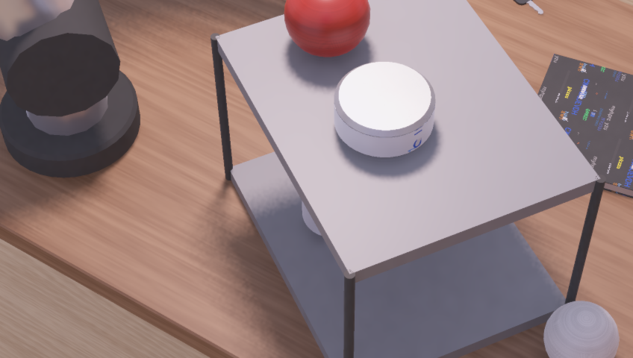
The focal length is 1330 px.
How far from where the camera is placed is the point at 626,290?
1.267 metres

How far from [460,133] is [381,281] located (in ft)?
0.656

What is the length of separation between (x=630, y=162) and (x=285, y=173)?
0.351m

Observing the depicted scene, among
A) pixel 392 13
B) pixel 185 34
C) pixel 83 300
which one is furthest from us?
pixel 83 300

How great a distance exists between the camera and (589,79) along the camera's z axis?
1422 mm

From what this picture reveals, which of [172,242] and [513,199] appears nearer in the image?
[513,199]

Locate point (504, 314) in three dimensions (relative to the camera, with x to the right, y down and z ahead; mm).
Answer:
(175, 126, 1233)

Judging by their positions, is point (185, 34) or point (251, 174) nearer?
point (251, 174)

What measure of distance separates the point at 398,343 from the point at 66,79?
0.402m

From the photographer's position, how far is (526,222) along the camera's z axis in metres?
1.319

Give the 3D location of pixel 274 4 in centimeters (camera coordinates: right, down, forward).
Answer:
(-4.8, -19.9, 151.7)

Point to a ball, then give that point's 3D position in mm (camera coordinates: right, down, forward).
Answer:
(581,332), at (232, 135, 1164)

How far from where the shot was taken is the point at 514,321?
1.228 metres

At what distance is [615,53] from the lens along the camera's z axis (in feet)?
4.798

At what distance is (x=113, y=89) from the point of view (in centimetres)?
139.1

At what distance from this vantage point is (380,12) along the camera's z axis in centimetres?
121.8

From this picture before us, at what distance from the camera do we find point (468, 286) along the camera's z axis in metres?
1.254

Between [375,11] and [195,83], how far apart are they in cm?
29.5
